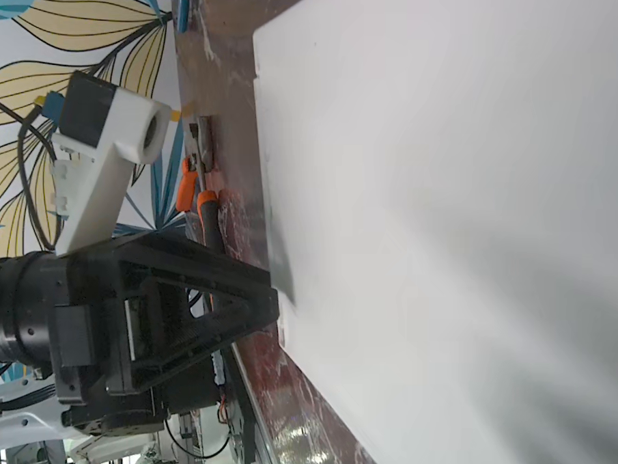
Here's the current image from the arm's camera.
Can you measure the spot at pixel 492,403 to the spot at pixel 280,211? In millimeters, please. 152 millimeters
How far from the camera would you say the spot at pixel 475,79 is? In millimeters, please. 103 millimeters
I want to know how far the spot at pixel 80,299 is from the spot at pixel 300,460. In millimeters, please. 158 millimeters
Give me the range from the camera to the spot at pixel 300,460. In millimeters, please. 272 millimeters
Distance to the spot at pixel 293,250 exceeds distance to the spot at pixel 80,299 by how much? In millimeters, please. 34 millimeters
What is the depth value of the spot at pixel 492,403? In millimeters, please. 111 millimeters
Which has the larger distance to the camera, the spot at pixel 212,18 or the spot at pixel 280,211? the spot at pixel 212,18
